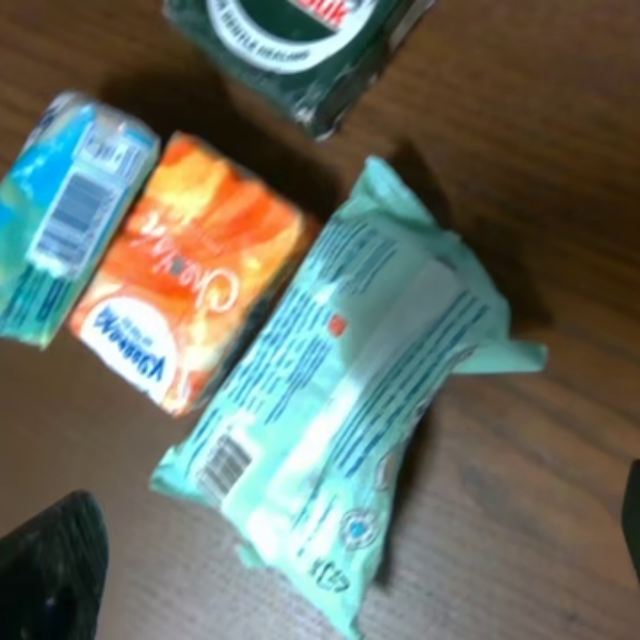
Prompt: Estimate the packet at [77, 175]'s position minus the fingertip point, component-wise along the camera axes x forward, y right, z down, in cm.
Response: 7.1, -7.8, -7.6

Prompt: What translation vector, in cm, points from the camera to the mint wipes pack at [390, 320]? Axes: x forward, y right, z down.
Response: 15.7, 1.2, 0.1

